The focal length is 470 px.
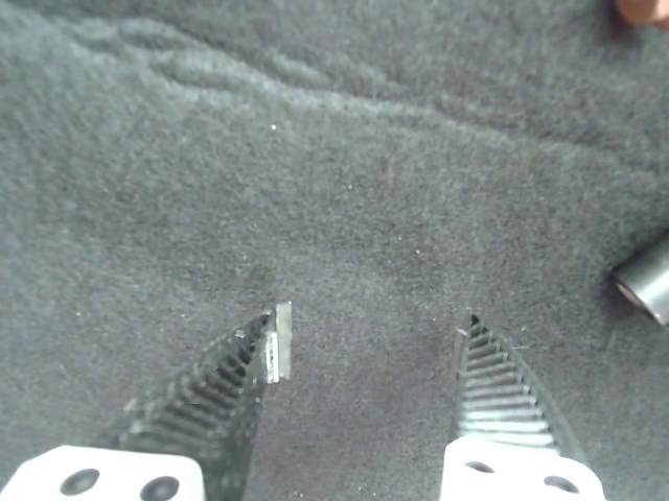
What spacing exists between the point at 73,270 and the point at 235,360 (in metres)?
0.062

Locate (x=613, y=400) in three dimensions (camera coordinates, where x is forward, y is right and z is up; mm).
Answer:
(157, 92, -50)

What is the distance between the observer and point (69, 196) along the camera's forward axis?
0.417 ft

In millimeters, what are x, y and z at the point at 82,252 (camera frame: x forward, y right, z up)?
(134, -71, -1)

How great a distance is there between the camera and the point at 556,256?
13.6 cm

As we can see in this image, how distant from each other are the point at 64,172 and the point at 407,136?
0.090 meters

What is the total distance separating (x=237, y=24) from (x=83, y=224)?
0.068m

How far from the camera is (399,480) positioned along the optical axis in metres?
0.171

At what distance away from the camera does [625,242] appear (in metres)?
0.134

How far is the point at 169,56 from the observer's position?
113 mm

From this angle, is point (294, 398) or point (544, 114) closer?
point (544, 114)

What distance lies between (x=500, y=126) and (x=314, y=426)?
4.37 inches

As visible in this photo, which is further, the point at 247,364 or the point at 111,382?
the point at 111,382

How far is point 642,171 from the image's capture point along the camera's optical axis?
12.6cm

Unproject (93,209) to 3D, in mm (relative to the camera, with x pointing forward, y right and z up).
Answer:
(129, -66, 11)

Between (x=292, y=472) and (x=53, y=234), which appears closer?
(x=53, y=234)

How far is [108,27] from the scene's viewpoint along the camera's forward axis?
11.0 centimetres

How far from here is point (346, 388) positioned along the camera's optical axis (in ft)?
0.505

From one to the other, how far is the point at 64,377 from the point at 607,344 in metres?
0.172

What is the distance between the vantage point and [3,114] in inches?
4.66

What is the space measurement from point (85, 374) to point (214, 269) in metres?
0.057
